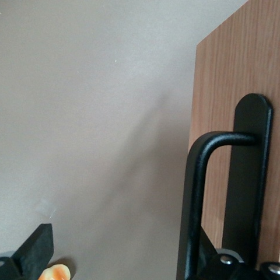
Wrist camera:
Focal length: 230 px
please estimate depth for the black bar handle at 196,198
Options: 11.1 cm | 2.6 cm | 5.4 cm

11.1 cm

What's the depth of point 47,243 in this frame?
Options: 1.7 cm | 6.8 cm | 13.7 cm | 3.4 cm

13.7 cm

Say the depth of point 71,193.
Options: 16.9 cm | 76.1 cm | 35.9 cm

35.9 cm

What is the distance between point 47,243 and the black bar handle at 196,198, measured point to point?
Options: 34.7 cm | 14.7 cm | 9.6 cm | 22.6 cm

9.6 cm

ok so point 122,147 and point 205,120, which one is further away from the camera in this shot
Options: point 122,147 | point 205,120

point 122,147

